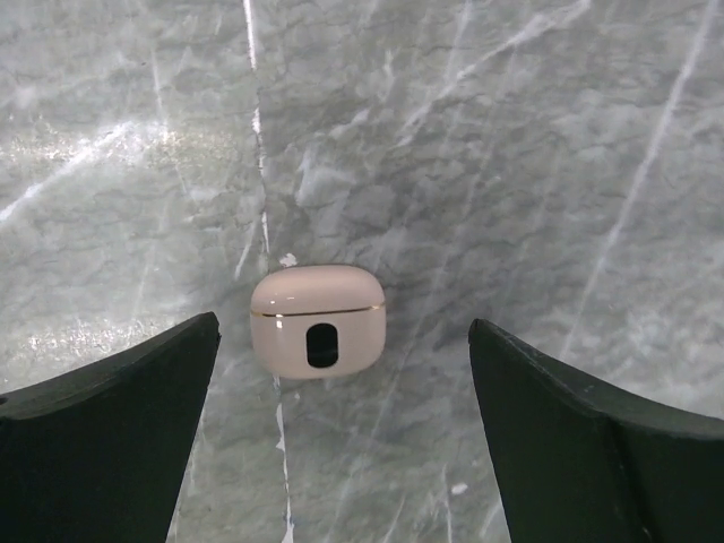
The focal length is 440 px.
Relative to the camera, the closed beige charging case at (318, 336) sits at a depth of 17.0 centimeters.
Relative to the camera, the spot at pixel (296, 355) sits at a depth of 17.0 centimeters.
Relative to the camera, the spot at pixel (316, 127) sits at a depth of 17.7 centimeters.
Relative to the camera, the spot at pixel (215, 332) sits at a depth of 15.4 centimeters.
Relative to the camera, the spot at pixel (263, 108) sits at a depth of 17.2 centimeters.
